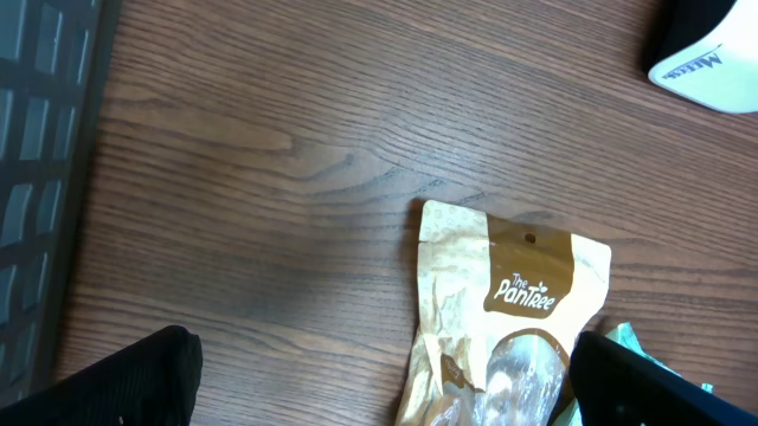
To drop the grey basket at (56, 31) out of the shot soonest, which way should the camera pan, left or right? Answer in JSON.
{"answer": "right"}
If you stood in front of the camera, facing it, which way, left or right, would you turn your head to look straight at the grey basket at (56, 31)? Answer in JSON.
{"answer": "right"}
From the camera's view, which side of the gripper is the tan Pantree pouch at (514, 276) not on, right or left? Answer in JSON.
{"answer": "left"}
